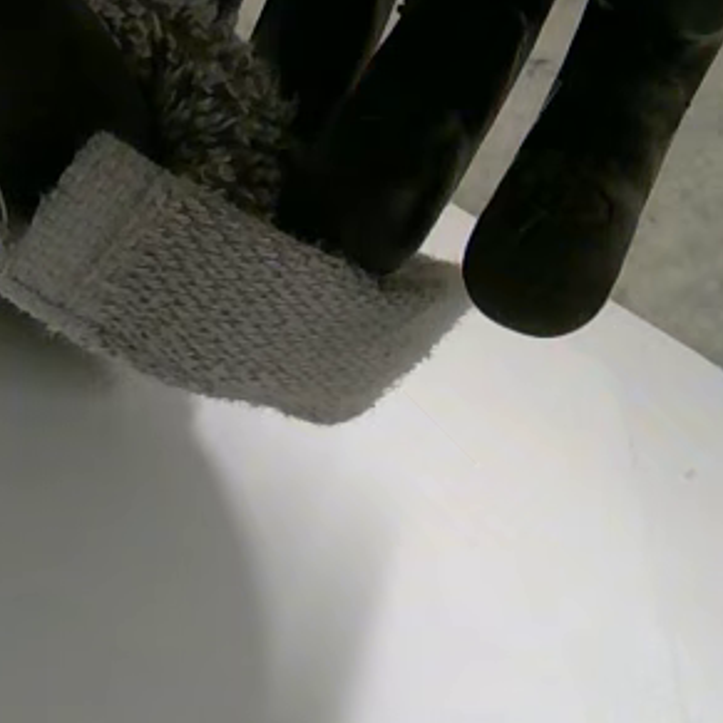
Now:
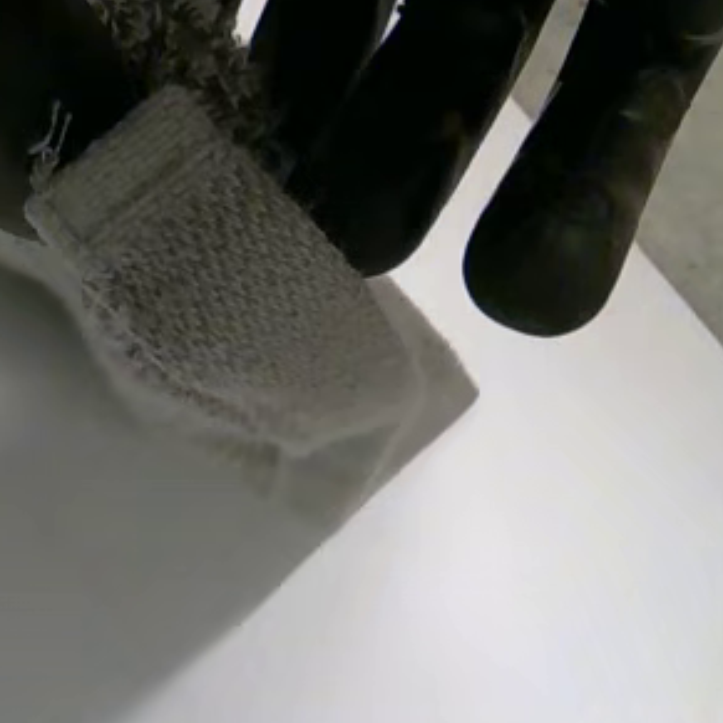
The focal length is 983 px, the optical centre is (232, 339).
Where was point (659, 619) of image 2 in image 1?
[558, 440]
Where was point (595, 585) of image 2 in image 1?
[481, 417]
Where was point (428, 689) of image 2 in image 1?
[348, 530]
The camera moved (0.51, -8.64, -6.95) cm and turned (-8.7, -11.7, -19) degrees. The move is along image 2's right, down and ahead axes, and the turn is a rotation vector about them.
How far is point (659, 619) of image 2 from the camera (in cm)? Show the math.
Same point in image 1: (558, 440)
Lens distortion: small
With the camera's turn undone = (558, 440) rotated by (8.7, 11.7, 19) degrees = (759, 438)
Parallax in y = 438 - 619 = -181 px
Pixels from centre = 438 - 339 = 99 px
Depth = (focal length × move down - pixels from centre × move ahead) / parallax = (983 × (-8.64) - 99 × (-6.95)) / (-181) = (-8493.12 - (-688.05)) / (-181) = -7805.07 / (-181) = 43.1 cm
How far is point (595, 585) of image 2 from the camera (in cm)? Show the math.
Same point in image 1: (481, 417)
Lens distortion: small
With the camera's turn undone = (481, 417) rotated by (8.7, 11.7, 19) degrees = (686, 387)
Parallax in y = 387 - 585 = -198 px
Pixels from centre = 387 - 339 = 48 px
Depth = (focal length × move down - pixels from centre × move ahead) / parallax = (983 × (-8.64) - 48 × (-6.95)) / (-198) = (-8493.12 - (-333.6)) / (-198) = -8159.52 / (-198) = 41.2 cm
